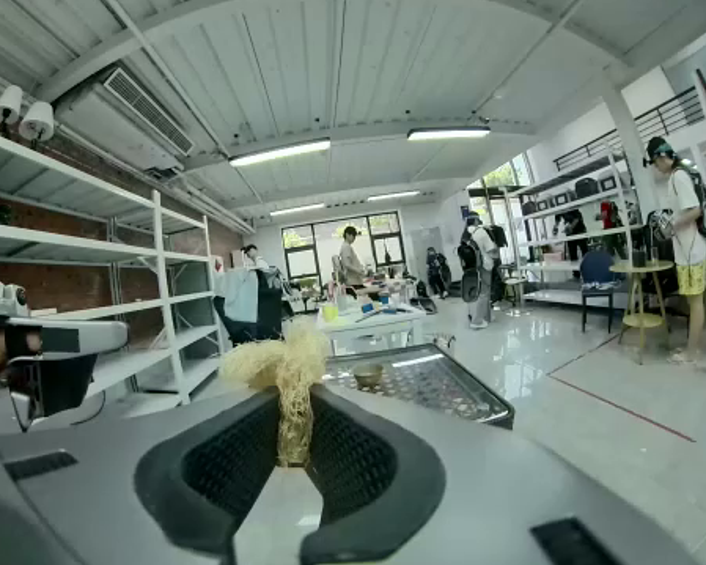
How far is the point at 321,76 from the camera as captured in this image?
1.801 metres

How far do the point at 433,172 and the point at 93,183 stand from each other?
539.9 centimetres

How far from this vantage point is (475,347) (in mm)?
2680

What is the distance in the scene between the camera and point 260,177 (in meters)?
3.640

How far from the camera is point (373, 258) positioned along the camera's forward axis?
5531 millimetres

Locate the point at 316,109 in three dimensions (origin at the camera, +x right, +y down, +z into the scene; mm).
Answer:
(-328, -1955, 2286)

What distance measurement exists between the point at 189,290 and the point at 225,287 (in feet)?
5.313

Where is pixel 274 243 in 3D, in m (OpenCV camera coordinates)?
(-1.809, -0.917, 5.245)

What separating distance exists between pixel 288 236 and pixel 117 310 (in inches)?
174.34

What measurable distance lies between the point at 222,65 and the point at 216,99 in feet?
1.479

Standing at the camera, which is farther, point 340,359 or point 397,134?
point 397,134

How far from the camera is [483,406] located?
0.593 m

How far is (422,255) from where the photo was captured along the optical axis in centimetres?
566.5

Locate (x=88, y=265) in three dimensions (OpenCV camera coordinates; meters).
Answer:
(-2.197, -0.113, 1.236)

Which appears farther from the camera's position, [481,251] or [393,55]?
[481,251]

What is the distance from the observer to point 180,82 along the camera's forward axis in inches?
50.89

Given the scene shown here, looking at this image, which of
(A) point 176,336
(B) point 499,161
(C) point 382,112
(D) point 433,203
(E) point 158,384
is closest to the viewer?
(E) point 158,384

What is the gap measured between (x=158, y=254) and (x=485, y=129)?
156.57 inches

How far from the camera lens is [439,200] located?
18.488 feet

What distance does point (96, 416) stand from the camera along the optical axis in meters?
1.000

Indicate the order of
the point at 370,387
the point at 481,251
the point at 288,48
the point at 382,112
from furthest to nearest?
the point at 481,251 > the point at 382,112 > the point at 288,48 > the point at 370,387

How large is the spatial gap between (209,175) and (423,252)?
188.43 inches

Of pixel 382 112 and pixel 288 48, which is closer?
pixel 288 48
